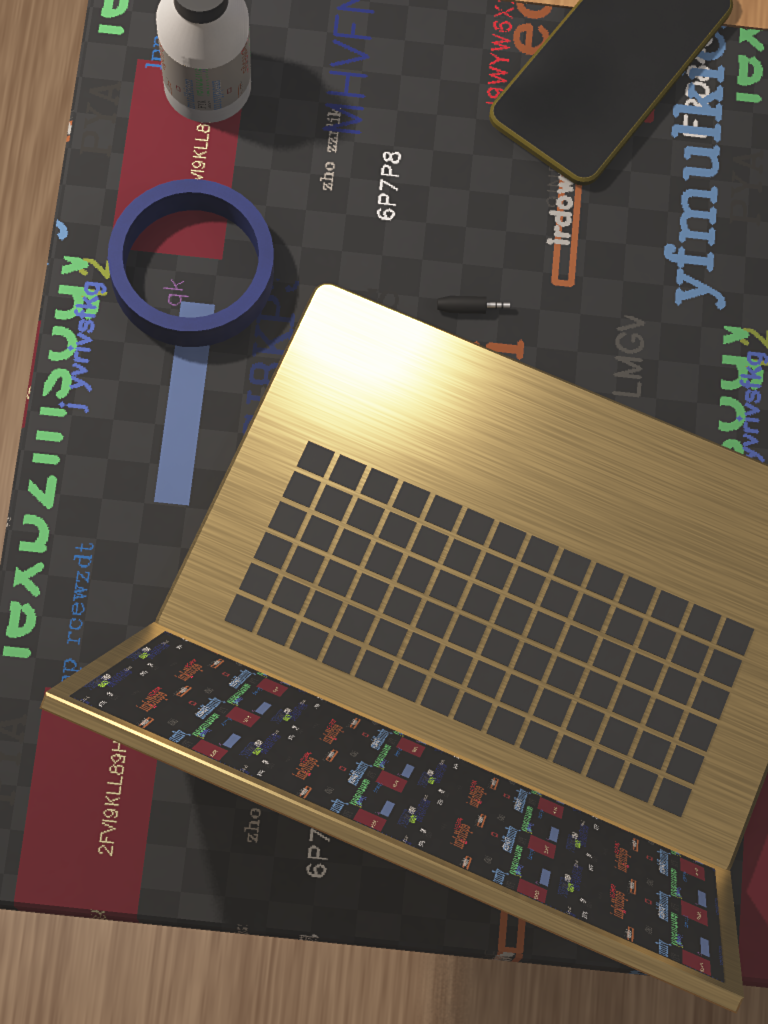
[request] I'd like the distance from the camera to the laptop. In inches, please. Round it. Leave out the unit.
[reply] 45
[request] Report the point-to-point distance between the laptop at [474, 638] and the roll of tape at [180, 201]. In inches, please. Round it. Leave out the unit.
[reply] 12
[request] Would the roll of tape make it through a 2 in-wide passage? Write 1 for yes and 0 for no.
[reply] 0
